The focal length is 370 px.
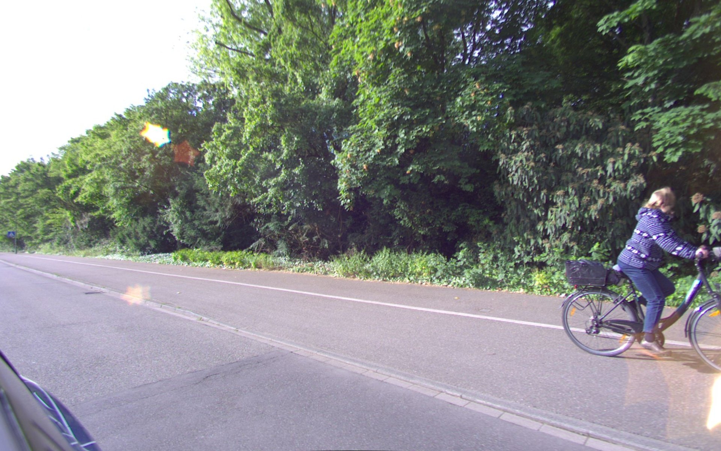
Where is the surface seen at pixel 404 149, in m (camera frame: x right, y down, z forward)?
(1.09, -1.59, 8.27)

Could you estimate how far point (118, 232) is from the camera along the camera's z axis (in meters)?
27.7

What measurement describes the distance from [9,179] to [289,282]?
6480 centimetres

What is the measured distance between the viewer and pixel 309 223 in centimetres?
1332

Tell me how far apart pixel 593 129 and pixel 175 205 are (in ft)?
71.7

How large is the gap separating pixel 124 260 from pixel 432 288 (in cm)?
2276

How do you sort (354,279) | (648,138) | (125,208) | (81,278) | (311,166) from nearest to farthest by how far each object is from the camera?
(648,138)
(354,279)
(311,166)
(81,278)
(125,208)

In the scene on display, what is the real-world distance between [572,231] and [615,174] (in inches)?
56.4

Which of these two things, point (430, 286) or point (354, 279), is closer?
point (430, 286)

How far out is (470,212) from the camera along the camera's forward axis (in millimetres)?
9444

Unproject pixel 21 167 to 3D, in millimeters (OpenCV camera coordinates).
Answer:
(-48132, -7891, 54115)

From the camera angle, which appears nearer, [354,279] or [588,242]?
[588,242]

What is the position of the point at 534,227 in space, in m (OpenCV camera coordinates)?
(3.97, 0.06, 8.26)

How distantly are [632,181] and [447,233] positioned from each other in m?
4.09

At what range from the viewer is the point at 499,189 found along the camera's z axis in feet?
28.5

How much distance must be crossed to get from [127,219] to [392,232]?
24.6m

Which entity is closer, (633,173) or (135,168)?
(633,173)

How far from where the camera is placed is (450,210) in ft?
32.5

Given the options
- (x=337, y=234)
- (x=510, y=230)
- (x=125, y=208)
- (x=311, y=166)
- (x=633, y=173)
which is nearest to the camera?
(x=633, y=173)

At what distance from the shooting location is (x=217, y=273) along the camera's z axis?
1539 cm

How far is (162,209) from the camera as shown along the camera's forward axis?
24030 mm

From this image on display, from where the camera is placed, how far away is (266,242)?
1602 centimetres

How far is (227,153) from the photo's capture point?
44.1ft
